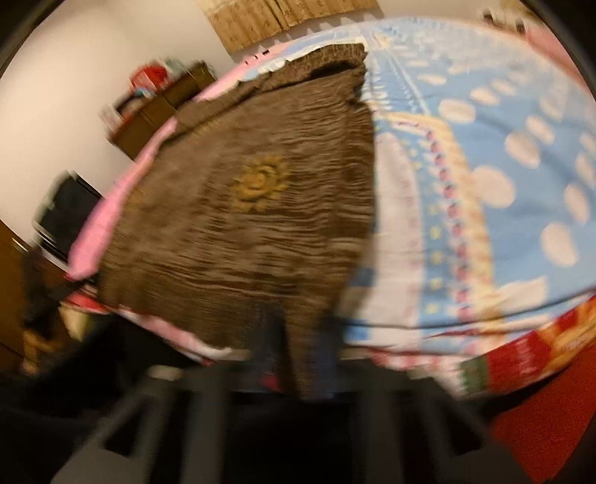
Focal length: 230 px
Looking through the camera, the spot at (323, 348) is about nine centimetres away.
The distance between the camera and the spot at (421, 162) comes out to thirteen centimetres.
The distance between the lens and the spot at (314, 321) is eleven centimetres.
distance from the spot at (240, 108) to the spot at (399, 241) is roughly thirty centimetres
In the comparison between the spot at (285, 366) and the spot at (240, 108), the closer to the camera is the spot at (285, 366).
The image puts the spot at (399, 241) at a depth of twelve centimetres.
